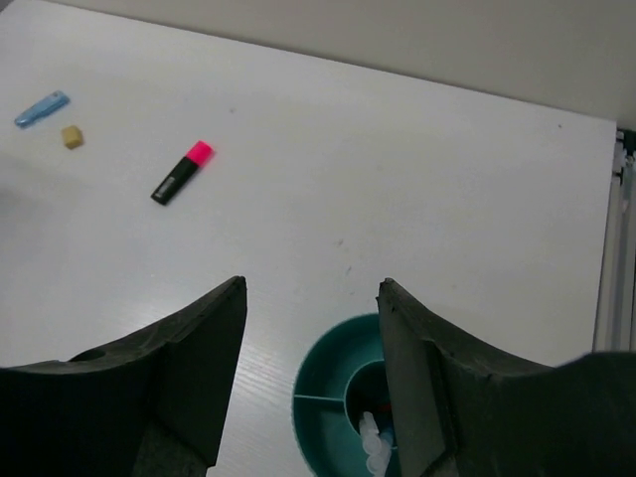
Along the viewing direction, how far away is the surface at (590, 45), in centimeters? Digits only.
45.1
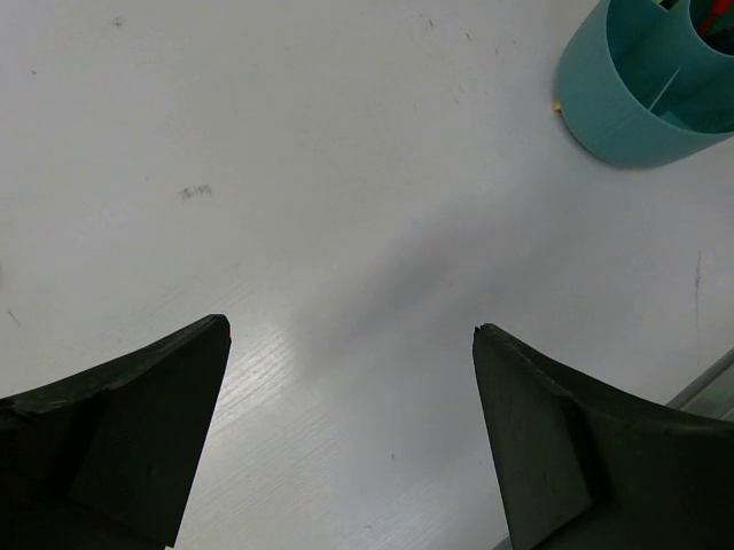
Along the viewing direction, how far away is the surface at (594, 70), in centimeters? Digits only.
33.3
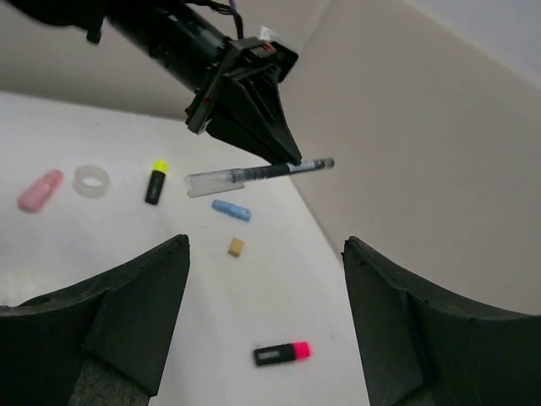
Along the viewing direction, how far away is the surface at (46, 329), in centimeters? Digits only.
6.0
